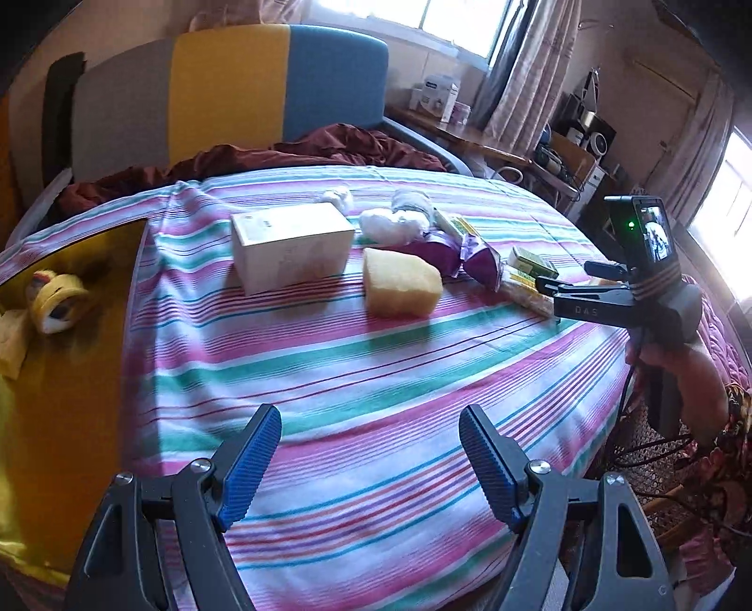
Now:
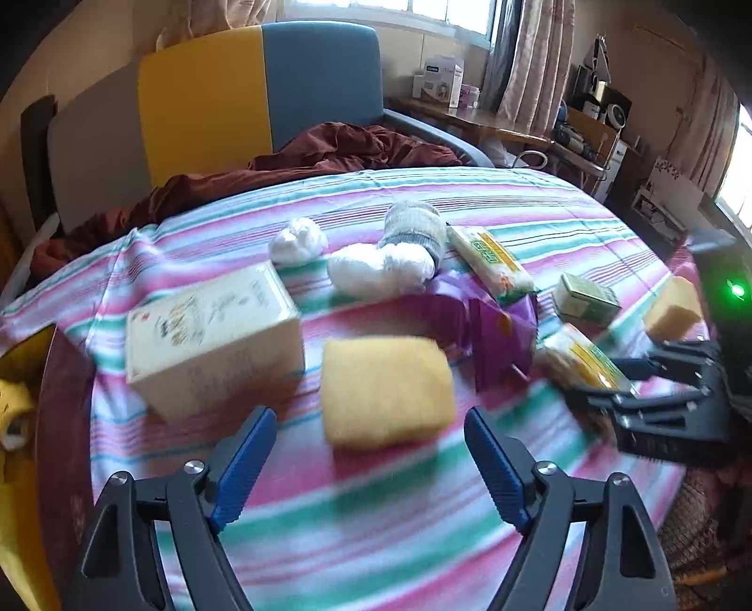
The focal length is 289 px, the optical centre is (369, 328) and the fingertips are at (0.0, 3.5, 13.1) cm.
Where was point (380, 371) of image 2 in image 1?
[401, 264]
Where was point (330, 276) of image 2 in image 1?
[361, 225]
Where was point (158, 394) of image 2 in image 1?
[257, 261]
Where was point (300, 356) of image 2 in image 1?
[344, 264]
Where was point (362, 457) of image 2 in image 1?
[385, 319]
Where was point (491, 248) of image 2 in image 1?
[465, 227]
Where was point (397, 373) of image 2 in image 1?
[411, 267]
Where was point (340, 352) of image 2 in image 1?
[377, 254]
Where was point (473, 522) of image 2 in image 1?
[457, 367]
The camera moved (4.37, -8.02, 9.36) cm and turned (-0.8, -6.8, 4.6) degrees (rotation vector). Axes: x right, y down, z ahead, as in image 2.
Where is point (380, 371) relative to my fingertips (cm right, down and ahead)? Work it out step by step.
Same point in image 1: (401, 264)
Lens distortion: small
Without the rotation = (401, 264) rotated by (0.8, 6.8, -4.6) degrees = (431, 255)
Disparity in y = 255 − 371 = -116 px
Pixels from centre = 255 − 328 = -73 px
Depth = (focal length × move down − pixels from centre × move ahead) / disparity = (289 × (-8.02) − (-73) × 9.36) / (-116) = (-2317.78 − (-683.28)) / (-116) = -1634.5 / (-116) = 14.1 cm
Right of the camera = (x − centre x) × depth / focal length = (380 − 369) × 14.1 / 289 = 0.5 cm
Down from the camera = (y − centre y) × depth / focal length = (371 − 328) × 14.1 / 289 = 2.1 cm
Offset = (right, down, depth) − fingertips = (0.5, 2.1, 14.1) − (0.0, 3.5, 13.1) = (0.5, -1.4, 1.0) cm
Between the fingers? maybe
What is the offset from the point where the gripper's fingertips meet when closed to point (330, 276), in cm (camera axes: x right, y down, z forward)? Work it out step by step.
Same point in image 1: (361, 225)
Lens distortion: too large to triangulate
Depth ≈ 20.7 cm
Right of the camera = (x − centre x) × depth / focal length = (330 − 369) × 20.7 / 289 = -2.8 cm
Down from the camera = (y − centre y) × depth / focal length = (276 − 328) × 20.7 / 289 = -3.7 cm
Offset = (right, down, depth) − fingertips = (-2.8, -3.7, 20.7) − (0.0, 3.5, 13.1) = (-2.8, -7.2, 7.6) cm
Between the fingers? no
